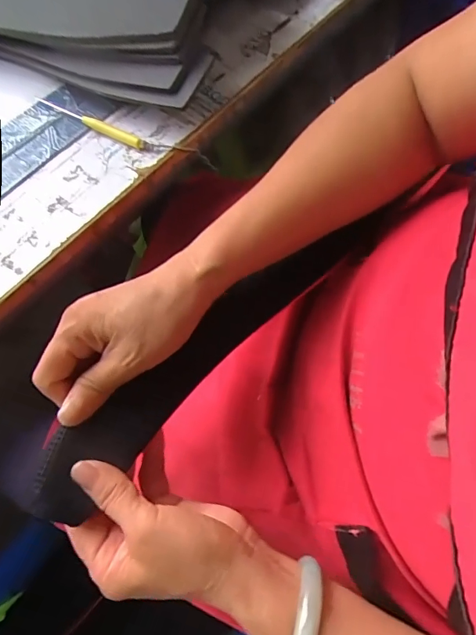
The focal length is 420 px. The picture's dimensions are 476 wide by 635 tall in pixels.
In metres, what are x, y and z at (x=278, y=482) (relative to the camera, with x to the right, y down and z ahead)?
(0.032, 0.127, 0.327)

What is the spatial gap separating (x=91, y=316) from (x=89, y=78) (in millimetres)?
313

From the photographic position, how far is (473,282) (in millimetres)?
187

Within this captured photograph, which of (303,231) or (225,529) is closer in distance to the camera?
(225,529)

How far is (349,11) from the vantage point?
1.855 feet

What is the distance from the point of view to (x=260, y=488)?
0.331 metres

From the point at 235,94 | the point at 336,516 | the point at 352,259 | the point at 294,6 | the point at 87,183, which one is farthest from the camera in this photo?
the point at 294,6

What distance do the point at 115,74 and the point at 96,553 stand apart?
42.9 cm

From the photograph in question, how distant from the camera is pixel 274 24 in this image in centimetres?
52.9

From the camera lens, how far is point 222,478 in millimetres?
342

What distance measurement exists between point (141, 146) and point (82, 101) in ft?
0.328

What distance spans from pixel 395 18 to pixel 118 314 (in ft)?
2.583

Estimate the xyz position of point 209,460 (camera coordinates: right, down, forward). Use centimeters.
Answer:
(-2.3, 11.7, 34.8)

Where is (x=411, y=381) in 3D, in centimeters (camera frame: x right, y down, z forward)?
(10.0, 3.7, 24.5)

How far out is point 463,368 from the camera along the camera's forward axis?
177 millimetres

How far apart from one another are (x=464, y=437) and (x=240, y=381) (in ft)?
0.671

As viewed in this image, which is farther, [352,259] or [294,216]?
[352,259]

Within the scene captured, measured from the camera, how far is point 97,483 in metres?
0.259

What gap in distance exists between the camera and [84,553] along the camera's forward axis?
0.258m

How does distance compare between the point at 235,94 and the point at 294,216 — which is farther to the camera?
the point at 235,94

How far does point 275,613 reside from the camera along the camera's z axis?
241mm

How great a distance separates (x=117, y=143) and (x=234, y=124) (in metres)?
0.146

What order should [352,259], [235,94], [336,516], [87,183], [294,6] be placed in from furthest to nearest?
[294,6], [235,94], [87,183], [352,259], [336,516]
